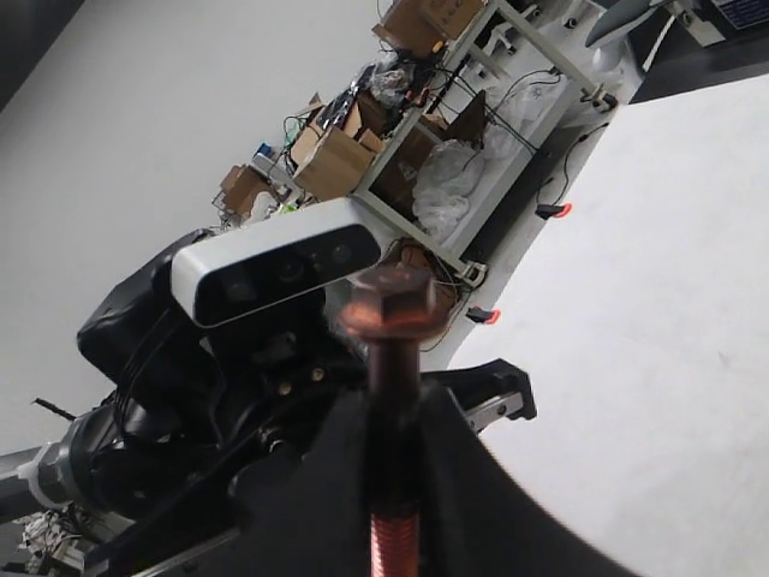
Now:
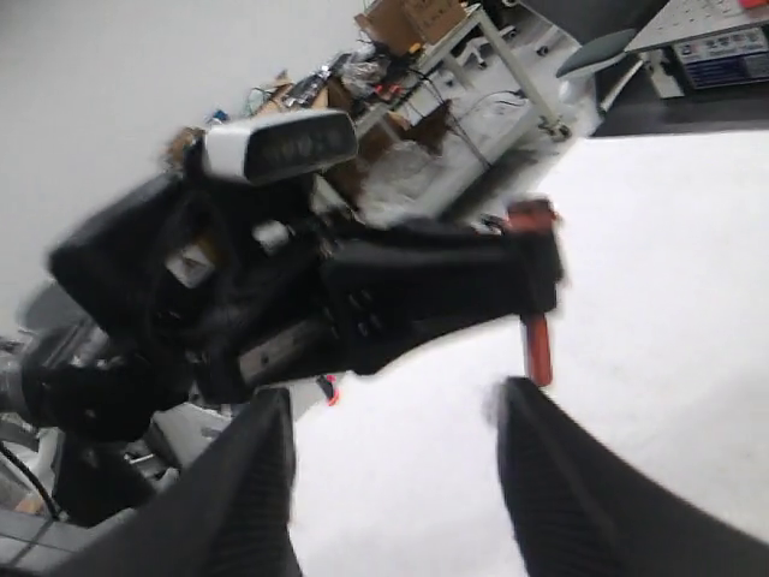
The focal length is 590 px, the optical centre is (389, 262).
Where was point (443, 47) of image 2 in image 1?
[466, 40]
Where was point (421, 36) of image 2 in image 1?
[441, 34]
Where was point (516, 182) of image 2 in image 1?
[567, 162]
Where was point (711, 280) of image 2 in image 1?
out of view
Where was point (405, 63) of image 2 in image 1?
[431, 63]
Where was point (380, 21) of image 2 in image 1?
[398, 27]
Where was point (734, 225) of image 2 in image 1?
out of view
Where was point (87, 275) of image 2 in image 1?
moved
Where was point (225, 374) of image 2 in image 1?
moved
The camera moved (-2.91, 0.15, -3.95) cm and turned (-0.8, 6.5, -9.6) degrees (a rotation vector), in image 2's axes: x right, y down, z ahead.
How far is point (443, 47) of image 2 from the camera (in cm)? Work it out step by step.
Match in image 1: (466, 40)
Lens distortion: small
With the camera's turn undone = (466, 40) rotated by (0.8, -6.5, 9.6) degrees = (435, 44)
Shift in x = 435 − 443 = -8 px, too small to triangulate
Depth by eye ≈ 214.7 cm
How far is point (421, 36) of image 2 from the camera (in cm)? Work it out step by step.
Match in image 1: (441, 34)
Lens distortion: small
With the camera's turn undone = (441, 34) rotated by (0.8, -6.5, 9.6) degrees = (412, 32)
Shift in x = 412 − 421 = -9 px, too small to triangulate
Depth by eye ≈ 213.9 cm
